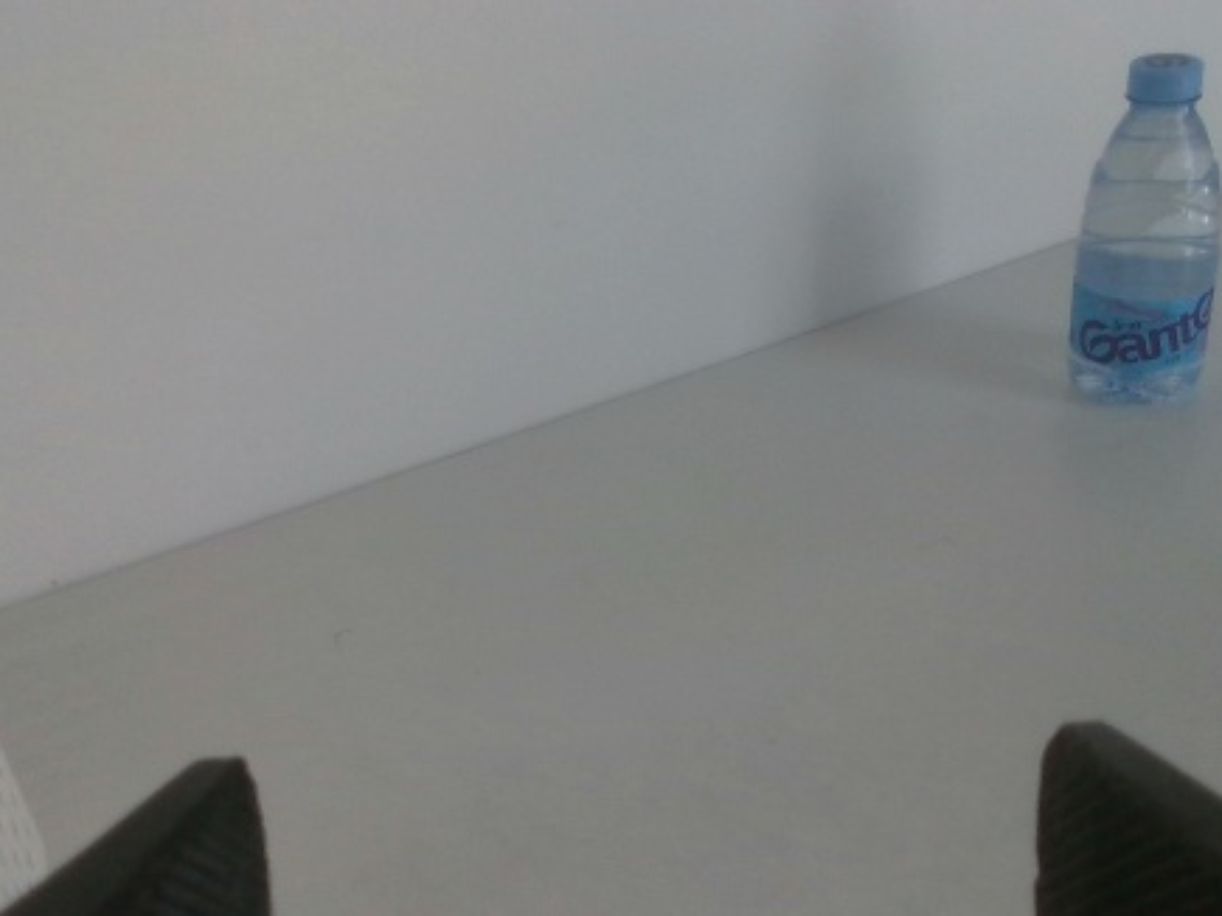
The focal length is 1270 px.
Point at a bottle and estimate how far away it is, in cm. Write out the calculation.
Location: (1144, 276)
Opposite edges: (1084, 221), (1218, 236)
Apparent span = √((1218 − 1084)² + (236 − 221)²) = 135 px
Physical span ≈ 6.2 cm
Distance = focal length × physical span / apparent span = 1270 × 6.2 / 135 = 58.3 cm
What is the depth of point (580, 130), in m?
0.639
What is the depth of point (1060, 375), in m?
0.682
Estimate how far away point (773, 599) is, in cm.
55.5
